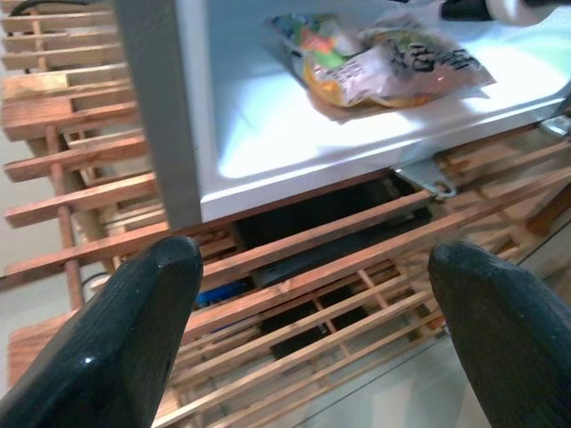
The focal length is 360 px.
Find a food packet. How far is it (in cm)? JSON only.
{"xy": [384, 66], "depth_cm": 25.6}
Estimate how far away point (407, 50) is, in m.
0.28
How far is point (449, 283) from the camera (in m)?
0.09
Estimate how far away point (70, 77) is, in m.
0.32
